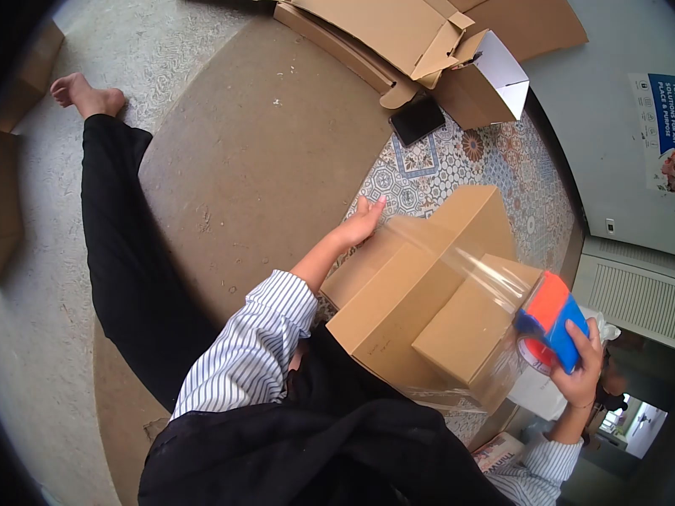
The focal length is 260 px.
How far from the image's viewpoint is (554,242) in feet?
3.042

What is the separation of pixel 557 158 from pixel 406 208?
0.904m

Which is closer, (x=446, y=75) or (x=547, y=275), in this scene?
(x=547, y=275)

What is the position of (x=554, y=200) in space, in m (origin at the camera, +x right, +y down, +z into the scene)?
(0.997, -0.264, 0.874)

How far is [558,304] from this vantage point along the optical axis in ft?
0.613

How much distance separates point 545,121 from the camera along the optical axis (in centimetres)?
65.6

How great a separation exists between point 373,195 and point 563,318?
42.6 centimetres

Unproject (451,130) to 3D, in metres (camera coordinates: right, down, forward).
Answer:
(0.289, -0.329, 0.579)

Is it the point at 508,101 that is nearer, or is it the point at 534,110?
the point at 508,101

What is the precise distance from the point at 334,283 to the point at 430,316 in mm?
208

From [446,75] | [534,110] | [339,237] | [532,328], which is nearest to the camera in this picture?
[532,328]

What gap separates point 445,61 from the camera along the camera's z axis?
38.2 centimetres

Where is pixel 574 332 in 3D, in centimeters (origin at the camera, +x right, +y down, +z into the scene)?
(24.1, 8.1, 17.3)

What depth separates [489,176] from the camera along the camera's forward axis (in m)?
0.660

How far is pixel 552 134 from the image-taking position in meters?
0.685

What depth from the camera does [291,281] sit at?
13.55 inches

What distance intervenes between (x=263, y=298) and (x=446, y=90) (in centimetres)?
58.8

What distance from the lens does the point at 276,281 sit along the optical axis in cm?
34.4

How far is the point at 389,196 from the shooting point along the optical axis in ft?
1.791

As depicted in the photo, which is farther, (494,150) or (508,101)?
(494,150)

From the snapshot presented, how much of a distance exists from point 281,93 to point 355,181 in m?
0.236

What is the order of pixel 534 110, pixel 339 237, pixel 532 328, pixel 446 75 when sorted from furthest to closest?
pixel 534 110
pixel 446 75
pixel 339 237
pixel 532 328

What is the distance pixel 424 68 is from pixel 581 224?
1503mm
